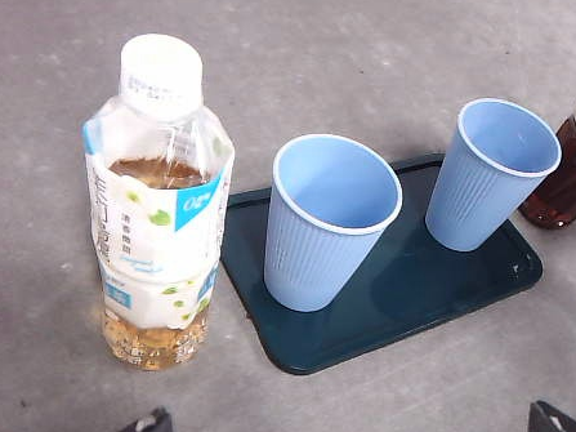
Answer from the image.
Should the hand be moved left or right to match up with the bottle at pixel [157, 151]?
left
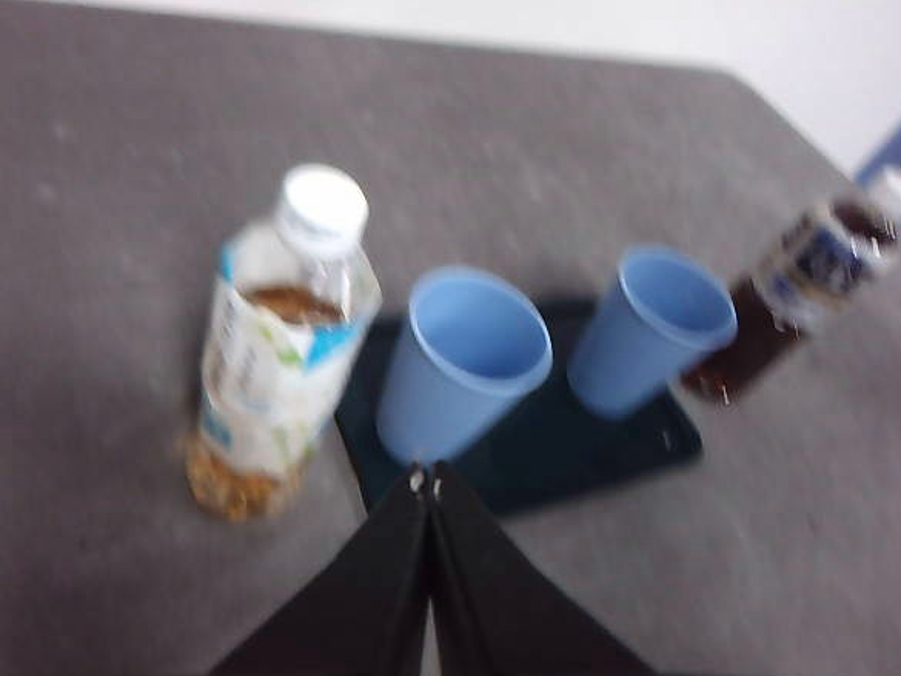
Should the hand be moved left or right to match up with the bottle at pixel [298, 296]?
left
